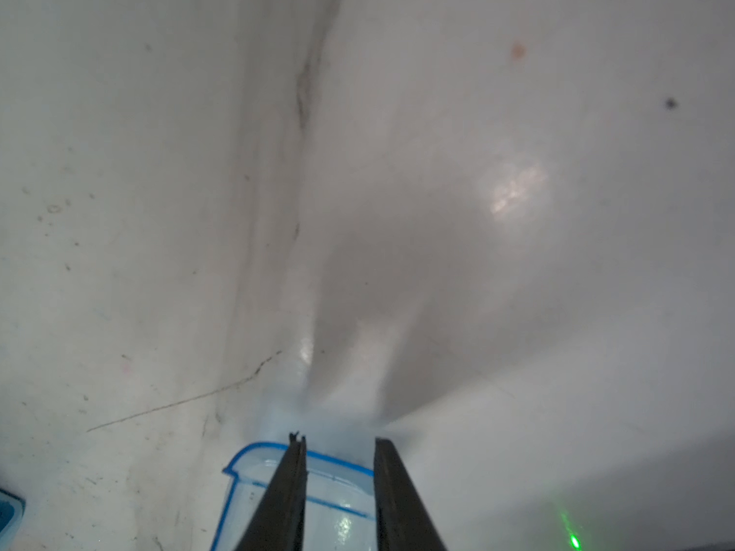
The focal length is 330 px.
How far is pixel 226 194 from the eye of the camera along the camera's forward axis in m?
0.073

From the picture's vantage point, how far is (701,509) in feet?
0.362

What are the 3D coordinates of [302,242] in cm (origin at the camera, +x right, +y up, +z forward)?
(-1.6, 0.7, 7.8)

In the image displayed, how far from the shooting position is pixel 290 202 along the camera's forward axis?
7.3 cm

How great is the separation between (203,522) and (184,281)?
0.126 m

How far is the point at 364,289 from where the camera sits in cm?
8.3

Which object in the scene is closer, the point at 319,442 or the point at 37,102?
the point at 37,102

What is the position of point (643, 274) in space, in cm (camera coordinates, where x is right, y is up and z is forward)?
(5.9, 0.0, 7.5)

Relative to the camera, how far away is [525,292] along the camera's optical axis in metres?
0.080

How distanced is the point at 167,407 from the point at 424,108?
0.121 meters

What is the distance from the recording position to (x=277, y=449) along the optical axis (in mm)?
117

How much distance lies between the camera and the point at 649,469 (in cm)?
10.4

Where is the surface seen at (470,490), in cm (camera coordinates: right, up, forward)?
(3.5, -6.9, 11.8)

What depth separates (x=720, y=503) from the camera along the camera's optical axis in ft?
0.355

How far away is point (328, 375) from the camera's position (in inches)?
3.85

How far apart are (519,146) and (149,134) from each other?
0.252ft

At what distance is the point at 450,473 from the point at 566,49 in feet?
0.372

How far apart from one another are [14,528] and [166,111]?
0.759 feet

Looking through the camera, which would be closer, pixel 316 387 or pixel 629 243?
pixel 629 243

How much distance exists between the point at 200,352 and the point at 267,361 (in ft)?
0.070

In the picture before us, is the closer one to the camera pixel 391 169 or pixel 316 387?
pixel 391 169
